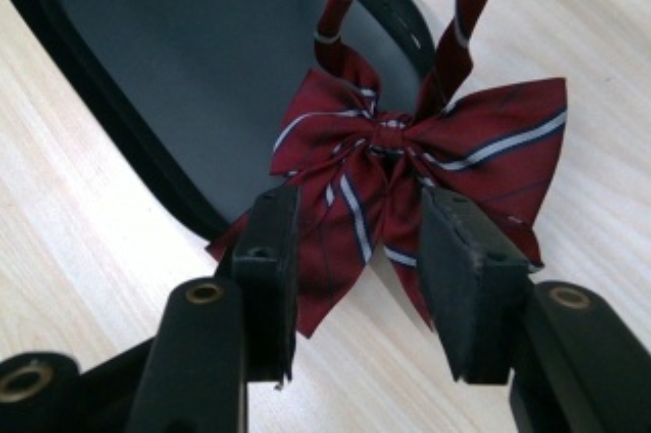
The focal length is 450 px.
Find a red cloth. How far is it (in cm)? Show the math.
Location: (360, 154)
Endpoints: (274, 160), (564, 111)
Span in the image = sqrt((564 - 274)^2 + (160 - 111)^2) = 294 px
Physical span ≈ 12.8 cm
Distance = focal length * physical span / span in the image = 450 * 12.8 / 294 = 19.6 cm
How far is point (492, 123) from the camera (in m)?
0.169
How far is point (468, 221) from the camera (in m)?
0.086
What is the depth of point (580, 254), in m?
0.208
